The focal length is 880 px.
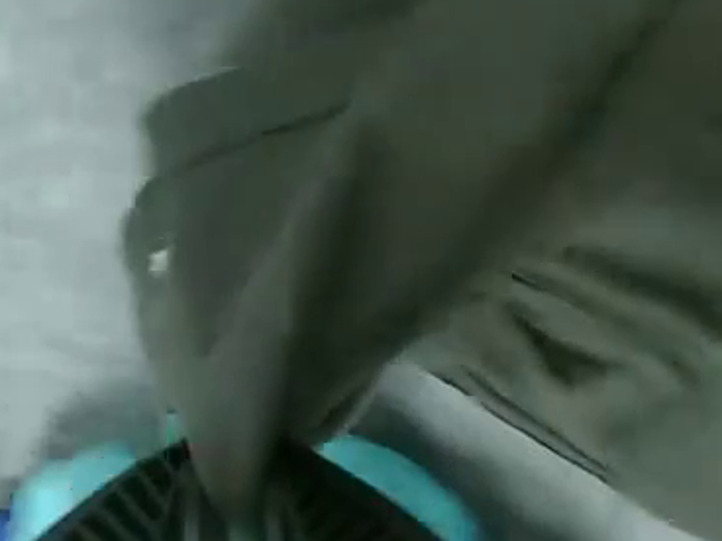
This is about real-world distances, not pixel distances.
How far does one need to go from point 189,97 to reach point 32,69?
1.88 inches

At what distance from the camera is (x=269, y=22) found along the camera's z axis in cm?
21.5

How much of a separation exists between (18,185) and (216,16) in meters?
0.074

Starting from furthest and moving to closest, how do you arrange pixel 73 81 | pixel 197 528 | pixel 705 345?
pixel 73 81
pixel 705 345
pixel 197 528

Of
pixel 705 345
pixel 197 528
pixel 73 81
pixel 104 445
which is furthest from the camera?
pixel 104 445

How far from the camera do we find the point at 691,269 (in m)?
0.191

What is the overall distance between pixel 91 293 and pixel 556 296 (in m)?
0.126

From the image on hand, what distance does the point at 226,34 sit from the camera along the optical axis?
21.8 centimetres

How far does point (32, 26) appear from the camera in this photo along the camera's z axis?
8.96 inches

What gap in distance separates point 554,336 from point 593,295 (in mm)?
22

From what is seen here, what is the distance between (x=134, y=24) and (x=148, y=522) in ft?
0.496

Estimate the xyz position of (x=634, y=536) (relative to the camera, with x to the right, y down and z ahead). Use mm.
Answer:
(70, 68, 232)

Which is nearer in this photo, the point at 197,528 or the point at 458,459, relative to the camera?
the point at 197,528

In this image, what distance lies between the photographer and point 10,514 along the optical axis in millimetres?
250

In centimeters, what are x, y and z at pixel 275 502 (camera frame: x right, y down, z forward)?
(-1.2, 3.2, 12.0)

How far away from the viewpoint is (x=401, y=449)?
0.237 metres

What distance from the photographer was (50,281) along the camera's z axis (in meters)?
0.245

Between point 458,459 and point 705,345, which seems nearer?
point 705,345

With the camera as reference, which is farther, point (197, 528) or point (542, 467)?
point (542, 467)

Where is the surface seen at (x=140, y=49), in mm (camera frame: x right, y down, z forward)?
(-56, -56, 223)

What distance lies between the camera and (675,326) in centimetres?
19.9

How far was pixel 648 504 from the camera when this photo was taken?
229 mm
